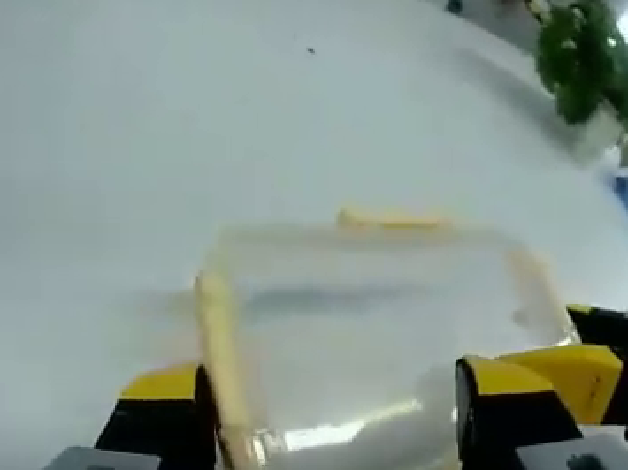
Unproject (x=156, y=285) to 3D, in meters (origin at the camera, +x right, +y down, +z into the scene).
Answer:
(-0.081, 0.027, 0.180)

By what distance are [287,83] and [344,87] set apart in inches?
2.69

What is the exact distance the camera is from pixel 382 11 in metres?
0.645

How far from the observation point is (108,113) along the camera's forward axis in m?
0.230

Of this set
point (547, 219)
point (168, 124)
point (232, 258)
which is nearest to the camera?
point (232, 258)

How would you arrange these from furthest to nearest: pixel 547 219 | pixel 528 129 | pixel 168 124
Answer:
1. pixel 528 129
2. pixel 547 219
3. pixel 168 124

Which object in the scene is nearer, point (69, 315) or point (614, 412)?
point (614, 412)

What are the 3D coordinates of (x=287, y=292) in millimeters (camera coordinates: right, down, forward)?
(-14, 30, 194)

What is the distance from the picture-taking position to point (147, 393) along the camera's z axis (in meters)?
0.093

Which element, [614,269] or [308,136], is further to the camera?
[614,269]

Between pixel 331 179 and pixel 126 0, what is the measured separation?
328 millimetres

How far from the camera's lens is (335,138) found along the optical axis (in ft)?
1.019

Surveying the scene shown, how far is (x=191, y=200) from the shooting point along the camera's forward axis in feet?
0.717

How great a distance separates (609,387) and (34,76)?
1.338 ft

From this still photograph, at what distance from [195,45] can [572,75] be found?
0.653 m

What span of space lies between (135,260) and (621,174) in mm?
1039

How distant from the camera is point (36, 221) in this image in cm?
16.7

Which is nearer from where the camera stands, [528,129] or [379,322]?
[379,322]

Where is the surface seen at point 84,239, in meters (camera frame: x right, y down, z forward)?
(-0.124, 0.006, 0.176)

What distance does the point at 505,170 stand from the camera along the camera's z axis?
40.4cm

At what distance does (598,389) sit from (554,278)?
0.776 feet

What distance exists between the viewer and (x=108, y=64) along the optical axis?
26.0cm

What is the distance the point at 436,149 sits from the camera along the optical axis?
14.42 inches
